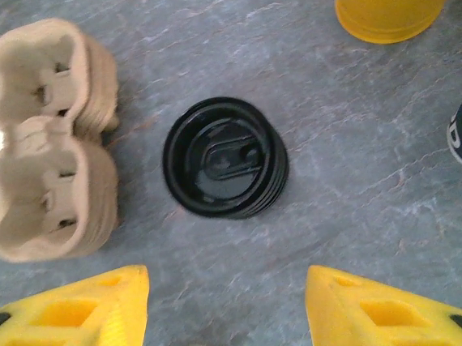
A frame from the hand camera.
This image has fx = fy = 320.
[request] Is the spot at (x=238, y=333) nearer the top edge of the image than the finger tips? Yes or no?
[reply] no
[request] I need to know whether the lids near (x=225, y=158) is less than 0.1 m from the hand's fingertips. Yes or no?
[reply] no
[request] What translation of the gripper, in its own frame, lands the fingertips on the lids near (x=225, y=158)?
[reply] 0.001 m to the left, 0.035 m down, 0.158 m forward
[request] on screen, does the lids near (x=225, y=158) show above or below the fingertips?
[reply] above
